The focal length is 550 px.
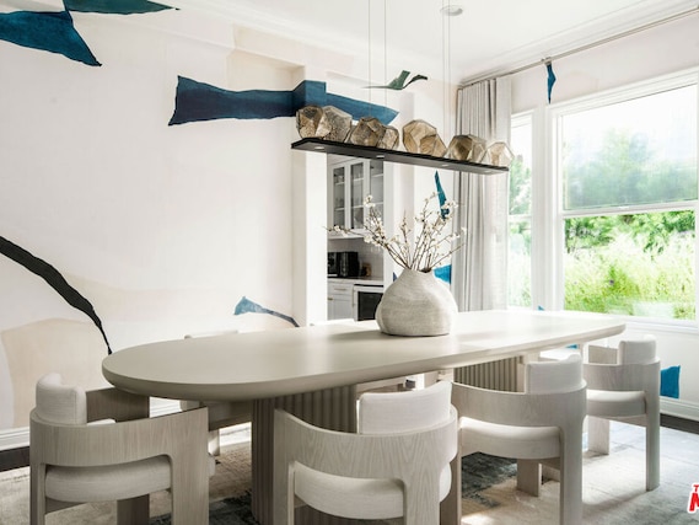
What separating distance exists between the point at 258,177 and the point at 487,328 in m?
2.26

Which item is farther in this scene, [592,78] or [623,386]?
[592,78]

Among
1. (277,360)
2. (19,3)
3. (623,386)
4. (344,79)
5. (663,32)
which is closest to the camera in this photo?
(277,360)

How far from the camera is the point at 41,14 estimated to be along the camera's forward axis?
324 cm

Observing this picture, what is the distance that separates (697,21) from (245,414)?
3708mm

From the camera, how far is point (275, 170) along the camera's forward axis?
4196mm

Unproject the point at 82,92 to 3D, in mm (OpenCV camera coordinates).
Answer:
(-1640, -1043, 3378)

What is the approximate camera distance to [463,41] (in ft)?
14.3

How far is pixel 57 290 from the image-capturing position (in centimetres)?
330

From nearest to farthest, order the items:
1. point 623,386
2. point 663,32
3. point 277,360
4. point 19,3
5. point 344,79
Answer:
point 277,360 < point 623,386 < point 19,3 < point 663,32 < point 344,79

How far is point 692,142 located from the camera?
3.65 meters

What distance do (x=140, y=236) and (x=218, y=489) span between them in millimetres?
1790

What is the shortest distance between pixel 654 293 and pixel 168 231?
134 inches

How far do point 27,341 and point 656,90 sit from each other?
4.41 meters

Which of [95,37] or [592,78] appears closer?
[95,37]

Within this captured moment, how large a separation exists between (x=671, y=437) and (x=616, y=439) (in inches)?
14.4

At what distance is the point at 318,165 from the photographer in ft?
13.9

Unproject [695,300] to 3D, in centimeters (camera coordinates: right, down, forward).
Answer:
(230, 25, 361)

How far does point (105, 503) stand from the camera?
92.2 inches

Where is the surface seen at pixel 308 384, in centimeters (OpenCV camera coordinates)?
(-11, 34, 155)

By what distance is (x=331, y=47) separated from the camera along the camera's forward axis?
4318mm

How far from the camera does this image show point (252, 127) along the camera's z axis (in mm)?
4057
